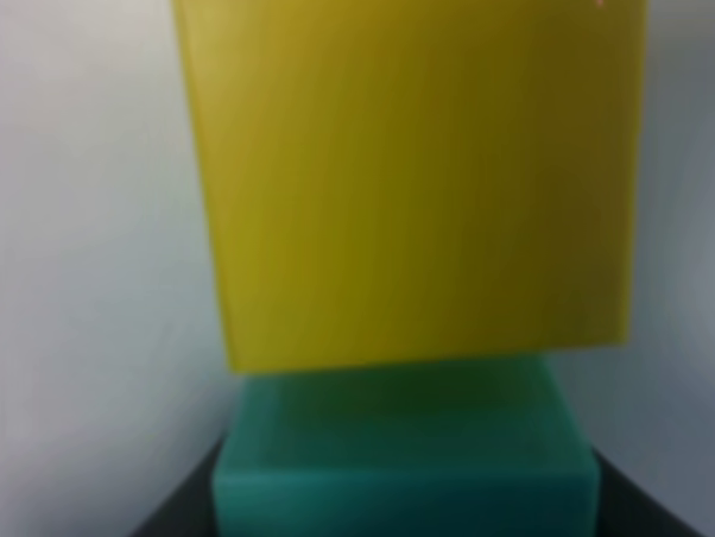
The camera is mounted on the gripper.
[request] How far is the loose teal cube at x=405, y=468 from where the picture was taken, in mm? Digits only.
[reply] 84
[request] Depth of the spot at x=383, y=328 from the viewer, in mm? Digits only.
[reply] 84
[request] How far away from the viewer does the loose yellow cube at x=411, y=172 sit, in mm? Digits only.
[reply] 79
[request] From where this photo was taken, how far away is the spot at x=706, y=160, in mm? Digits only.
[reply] 109
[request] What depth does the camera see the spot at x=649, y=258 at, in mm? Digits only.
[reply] 113
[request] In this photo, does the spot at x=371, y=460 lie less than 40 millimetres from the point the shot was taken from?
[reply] no
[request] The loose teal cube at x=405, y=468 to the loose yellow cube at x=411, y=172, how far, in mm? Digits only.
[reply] 34
